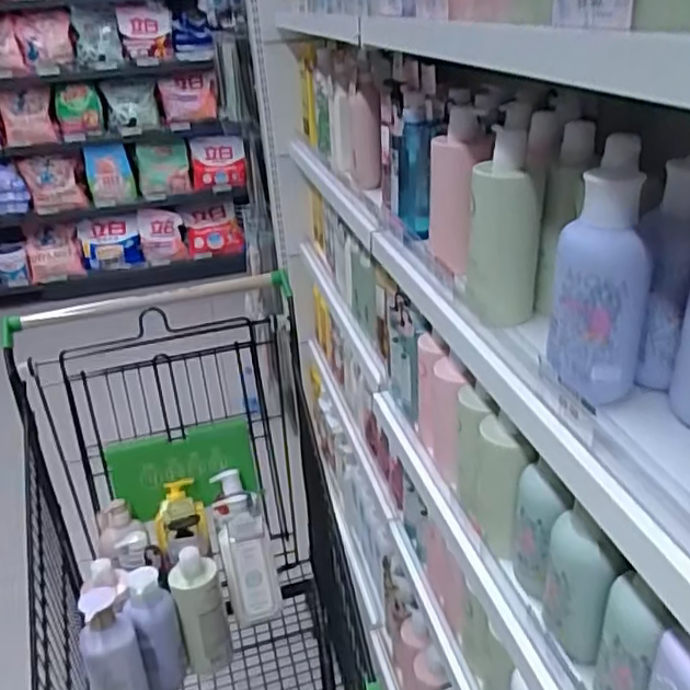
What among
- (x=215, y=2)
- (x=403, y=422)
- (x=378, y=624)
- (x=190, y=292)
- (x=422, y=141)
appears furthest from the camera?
(x=215, y=2)

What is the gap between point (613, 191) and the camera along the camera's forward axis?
0.546 metres

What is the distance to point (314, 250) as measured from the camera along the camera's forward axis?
1891 mm

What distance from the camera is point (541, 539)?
0.759m

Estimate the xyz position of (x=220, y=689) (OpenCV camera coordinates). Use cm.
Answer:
(-21.0, 58.3, 115.2)

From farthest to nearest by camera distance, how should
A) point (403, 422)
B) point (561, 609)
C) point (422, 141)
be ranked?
point (403, 422), point (422, 141), point (561, 609)

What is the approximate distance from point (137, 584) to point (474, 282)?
30.47 inches

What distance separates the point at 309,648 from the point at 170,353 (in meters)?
0.586

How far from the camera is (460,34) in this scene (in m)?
0.675

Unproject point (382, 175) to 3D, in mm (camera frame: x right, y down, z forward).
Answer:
(69, -309, 1245)

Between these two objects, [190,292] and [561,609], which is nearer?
[561,609]

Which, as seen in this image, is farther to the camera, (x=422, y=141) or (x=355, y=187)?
(x=355, y=187)

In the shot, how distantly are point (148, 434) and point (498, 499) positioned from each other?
0.673 meters

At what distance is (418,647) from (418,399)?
51.8 cm

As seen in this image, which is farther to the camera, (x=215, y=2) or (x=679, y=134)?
(x=215, y=2)

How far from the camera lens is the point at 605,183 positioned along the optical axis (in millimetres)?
545

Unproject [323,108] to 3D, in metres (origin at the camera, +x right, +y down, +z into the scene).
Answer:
(-0.047, -0.521, 1.504)

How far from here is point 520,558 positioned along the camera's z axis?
2.603ft

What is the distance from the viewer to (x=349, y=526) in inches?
70.96

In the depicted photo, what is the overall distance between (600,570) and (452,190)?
49.2 cm

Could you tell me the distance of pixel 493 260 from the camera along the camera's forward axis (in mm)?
747

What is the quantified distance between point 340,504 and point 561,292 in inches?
52.03

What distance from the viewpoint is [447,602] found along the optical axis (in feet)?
3.905
